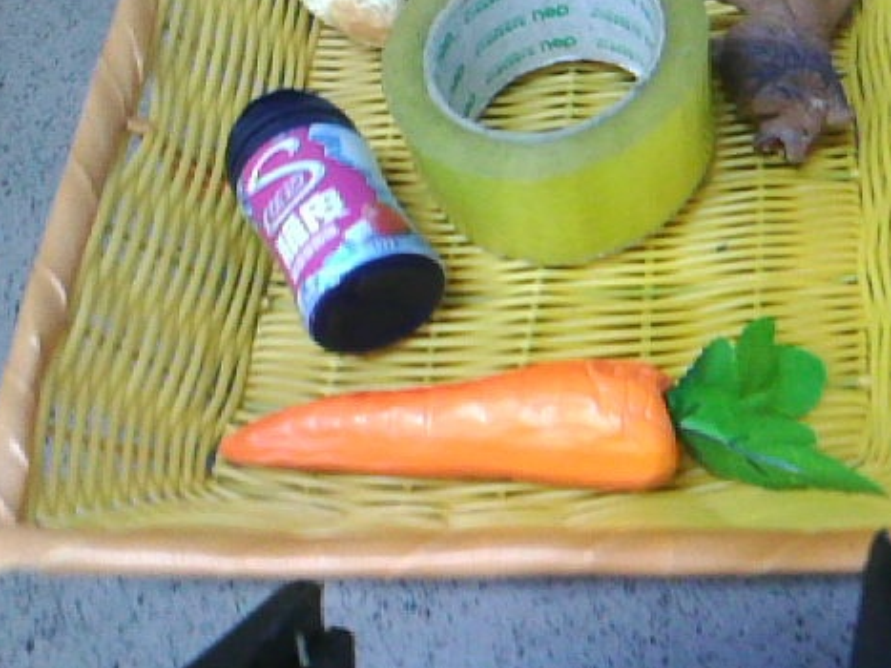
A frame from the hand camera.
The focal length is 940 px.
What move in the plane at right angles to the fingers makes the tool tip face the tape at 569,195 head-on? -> Left by 0.7 centimeters, then up by 2.2 centimeters.
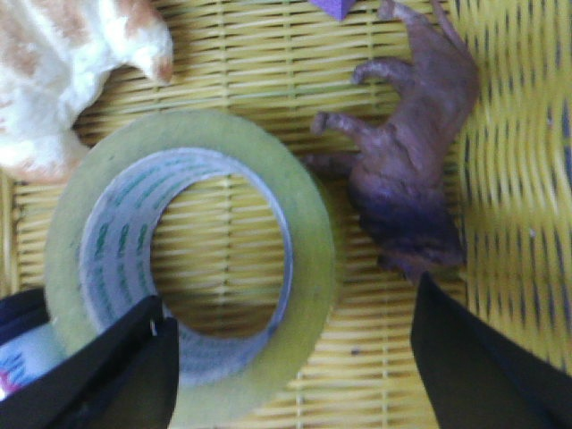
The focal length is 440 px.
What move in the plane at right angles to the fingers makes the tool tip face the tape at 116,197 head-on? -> Left by 6.7 centimeters, then up by 1.4 centimeters.
